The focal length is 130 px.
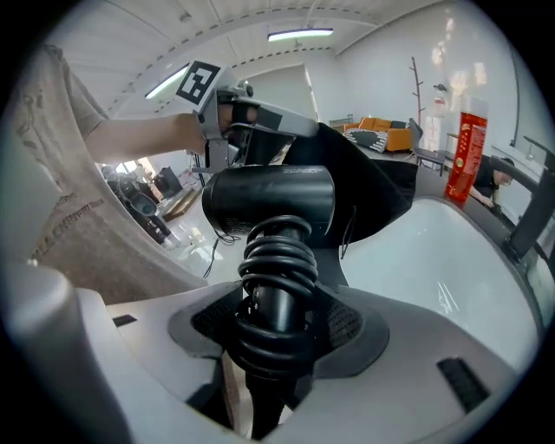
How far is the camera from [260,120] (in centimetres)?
12.7

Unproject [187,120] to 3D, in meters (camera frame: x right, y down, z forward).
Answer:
(-0.122, -0.134, 0.133)

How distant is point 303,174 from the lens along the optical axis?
112mm

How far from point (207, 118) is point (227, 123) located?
2.5cm

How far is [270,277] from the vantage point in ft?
0.29

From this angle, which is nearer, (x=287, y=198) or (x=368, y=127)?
(x=287, y=198)

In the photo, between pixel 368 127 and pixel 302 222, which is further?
pixel 368 127

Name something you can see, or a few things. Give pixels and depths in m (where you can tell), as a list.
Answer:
- dryer (269, 204): 0.112 m
- bag (365, 191)

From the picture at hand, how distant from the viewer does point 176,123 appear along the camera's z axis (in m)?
0.13

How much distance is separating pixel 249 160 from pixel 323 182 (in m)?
0.14

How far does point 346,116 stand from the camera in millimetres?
3179

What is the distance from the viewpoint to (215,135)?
5.27 inches

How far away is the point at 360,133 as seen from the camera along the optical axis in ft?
8.04

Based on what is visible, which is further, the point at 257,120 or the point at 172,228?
the point at 172,228

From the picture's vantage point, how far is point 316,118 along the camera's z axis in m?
3.43

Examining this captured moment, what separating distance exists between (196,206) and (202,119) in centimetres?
335.5

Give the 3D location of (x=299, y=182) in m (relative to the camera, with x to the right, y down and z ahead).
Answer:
(0.019, -0.032, 0.111)

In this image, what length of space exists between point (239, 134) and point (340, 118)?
4755 mm
